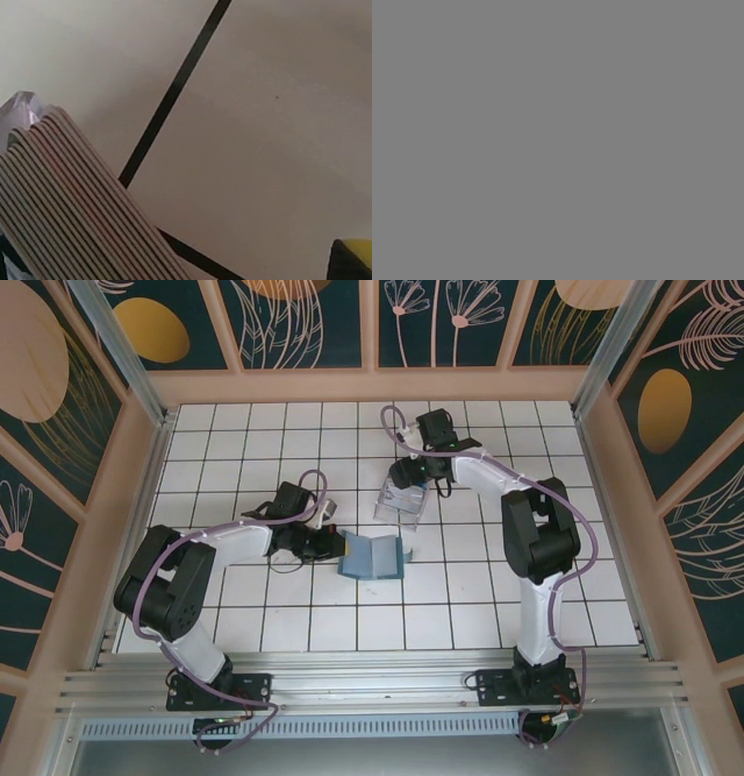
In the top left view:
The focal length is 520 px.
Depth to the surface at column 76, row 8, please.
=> 16.6 centimetres
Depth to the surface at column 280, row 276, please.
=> 16.2 centimetres
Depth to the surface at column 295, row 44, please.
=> 16.4 centimetres
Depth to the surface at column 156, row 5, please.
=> 16.6 centimetres
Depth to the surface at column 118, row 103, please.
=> 16.5 centimetres
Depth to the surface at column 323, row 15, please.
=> 16.4 centimetres
